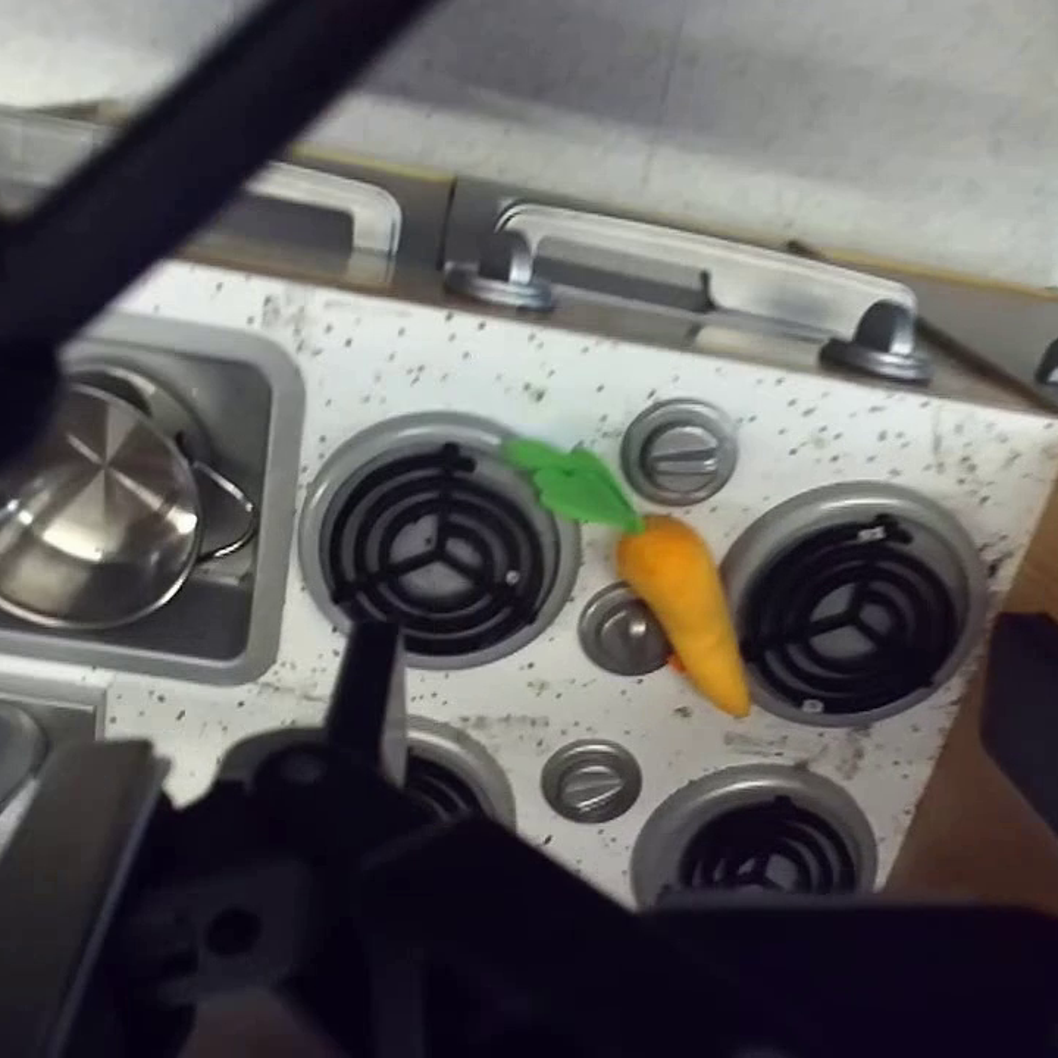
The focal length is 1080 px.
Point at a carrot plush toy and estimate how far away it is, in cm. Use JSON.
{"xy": [661, 556], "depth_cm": 48.1}
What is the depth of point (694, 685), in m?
0.546
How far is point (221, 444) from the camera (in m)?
0.489
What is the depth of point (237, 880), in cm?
11.1
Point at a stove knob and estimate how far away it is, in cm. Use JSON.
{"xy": [681, 435], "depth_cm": 48.5}
